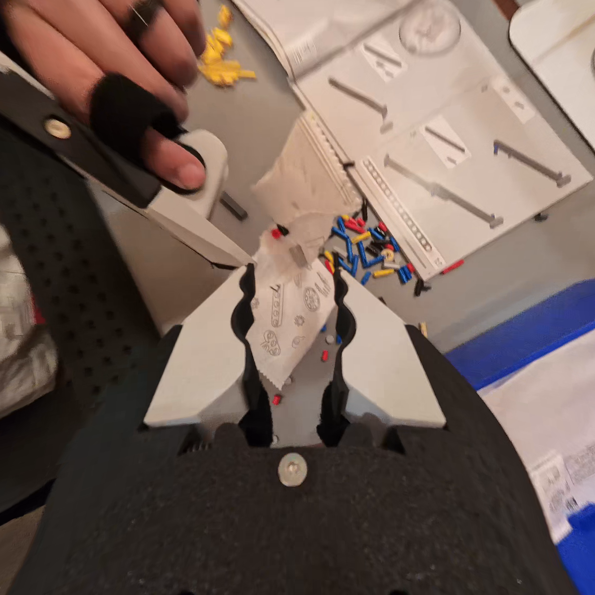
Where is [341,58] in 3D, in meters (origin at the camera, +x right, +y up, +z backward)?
(0.049, 0.267, -0.278)

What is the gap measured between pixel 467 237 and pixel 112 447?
1.012 ft

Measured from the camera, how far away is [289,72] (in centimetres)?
27.1

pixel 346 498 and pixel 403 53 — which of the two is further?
pixel 403 53

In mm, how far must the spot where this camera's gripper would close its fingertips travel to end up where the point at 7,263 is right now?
348

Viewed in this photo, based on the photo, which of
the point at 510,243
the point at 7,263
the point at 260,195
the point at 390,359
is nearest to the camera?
the point at 390,359

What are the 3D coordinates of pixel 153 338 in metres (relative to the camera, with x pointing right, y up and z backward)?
(-0.153, -0.044, -0.267)

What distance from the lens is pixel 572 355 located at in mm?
189

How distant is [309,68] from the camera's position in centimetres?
27.7

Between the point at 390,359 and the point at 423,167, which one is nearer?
the point at 390,359

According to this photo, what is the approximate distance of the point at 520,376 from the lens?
0.179 meters

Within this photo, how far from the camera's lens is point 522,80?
266 mm

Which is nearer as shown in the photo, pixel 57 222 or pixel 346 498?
pixel 346 498

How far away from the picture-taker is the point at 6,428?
30.5 centimetres

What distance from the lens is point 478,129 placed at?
0.262 metres

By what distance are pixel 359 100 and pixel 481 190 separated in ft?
0.529

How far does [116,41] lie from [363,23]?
0.948ft

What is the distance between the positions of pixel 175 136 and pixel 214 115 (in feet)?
0.681

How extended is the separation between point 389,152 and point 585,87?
206 millimetres

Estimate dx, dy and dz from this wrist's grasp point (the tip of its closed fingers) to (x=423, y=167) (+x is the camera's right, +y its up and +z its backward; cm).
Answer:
(13.4, 12.3, -11.1)

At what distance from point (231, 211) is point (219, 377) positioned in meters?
0.245

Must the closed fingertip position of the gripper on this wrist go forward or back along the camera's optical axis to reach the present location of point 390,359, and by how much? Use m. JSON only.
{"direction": "back", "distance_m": 0.074}

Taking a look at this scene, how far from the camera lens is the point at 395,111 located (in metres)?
0.270

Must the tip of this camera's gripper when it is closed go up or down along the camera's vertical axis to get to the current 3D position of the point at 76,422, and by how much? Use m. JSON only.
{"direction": "down", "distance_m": 0.164}

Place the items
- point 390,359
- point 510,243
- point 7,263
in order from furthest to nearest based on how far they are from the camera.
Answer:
point 7,263 > point 510,243 > point 390,359

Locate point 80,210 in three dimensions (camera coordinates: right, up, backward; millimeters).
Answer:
(-239, 96, -275)

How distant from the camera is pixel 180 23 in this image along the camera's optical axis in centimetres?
12.4
